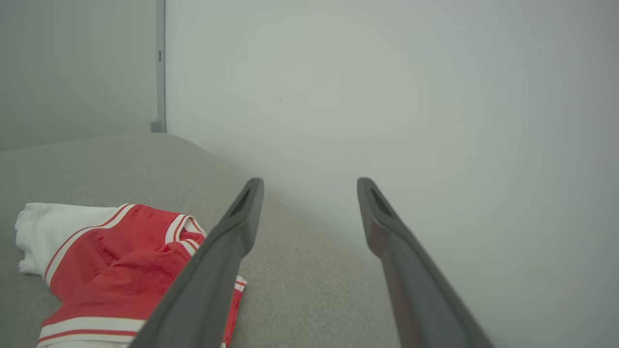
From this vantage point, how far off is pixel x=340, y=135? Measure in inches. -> I'd estimate 22.3 inches.
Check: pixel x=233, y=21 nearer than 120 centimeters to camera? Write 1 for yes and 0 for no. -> 1
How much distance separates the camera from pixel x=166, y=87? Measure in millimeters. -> About 958 millimeters.
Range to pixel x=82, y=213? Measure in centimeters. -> Looks like 32.3 centimeters.
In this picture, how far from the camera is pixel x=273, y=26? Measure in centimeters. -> 60.8 centimeters.
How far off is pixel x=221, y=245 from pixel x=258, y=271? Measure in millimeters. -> I'd say 275 millimeters.
